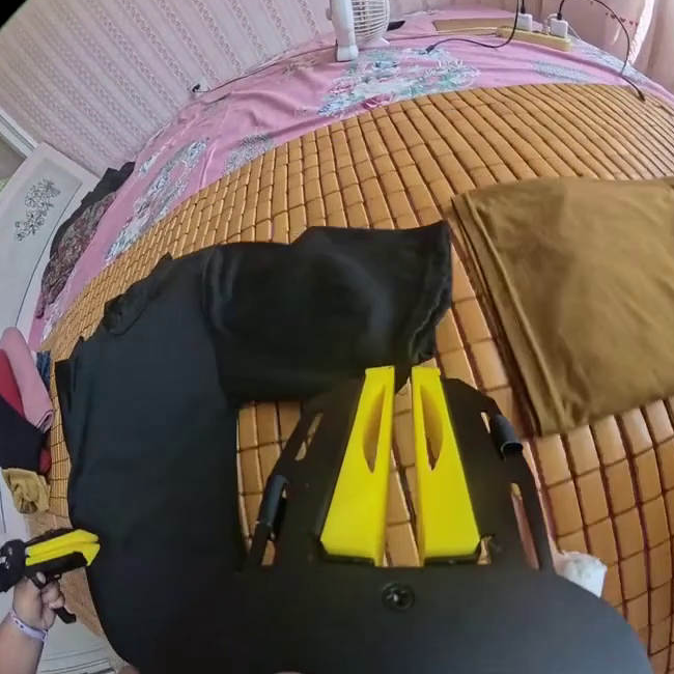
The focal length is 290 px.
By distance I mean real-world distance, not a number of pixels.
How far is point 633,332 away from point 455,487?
0.569ft

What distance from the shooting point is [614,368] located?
122 mm

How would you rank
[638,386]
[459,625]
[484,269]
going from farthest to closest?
[484,269] → [638,386] → [459,625]

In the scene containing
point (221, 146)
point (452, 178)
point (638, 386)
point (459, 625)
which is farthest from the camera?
point (221, 146)

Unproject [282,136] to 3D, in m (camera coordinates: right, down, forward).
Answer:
(-0.106, -0.336, 0.435)

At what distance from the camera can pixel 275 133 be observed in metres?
0.454

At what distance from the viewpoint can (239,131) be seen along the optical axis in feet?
1.763

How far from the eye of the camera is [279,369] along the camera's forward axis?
0.242 m

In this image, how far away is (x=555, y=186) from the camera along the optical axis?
0.181 metres

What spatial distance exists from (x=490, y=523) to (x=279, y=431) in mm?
198

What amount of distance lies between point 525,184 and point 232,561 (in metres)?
0.414

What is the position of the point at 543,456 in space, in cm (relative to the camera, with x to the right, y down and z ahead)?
(12.7, 7.4, 13.9)

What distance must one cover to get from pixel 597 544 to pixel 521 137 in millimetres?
399

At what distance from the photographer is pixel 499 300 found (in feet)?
0.596

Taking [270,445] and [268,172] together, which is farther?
[268,172]

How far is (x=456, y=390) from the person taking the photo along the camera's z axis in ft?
0.302

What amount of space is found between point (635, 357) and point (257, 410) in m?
0.287

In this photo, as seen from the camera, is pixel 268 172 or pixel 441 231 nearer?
pixel 441 231

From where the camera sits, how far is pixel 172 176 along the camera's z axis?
590mm

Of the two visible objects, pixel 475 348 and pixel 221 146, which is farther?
pixel 221 146

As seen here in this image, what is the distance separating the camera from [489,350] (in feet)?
0.581

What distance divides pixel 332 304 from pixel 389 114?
1.068 feet

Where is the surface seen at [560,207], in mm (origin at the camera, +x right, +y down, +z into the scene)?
(168, -109, 172)
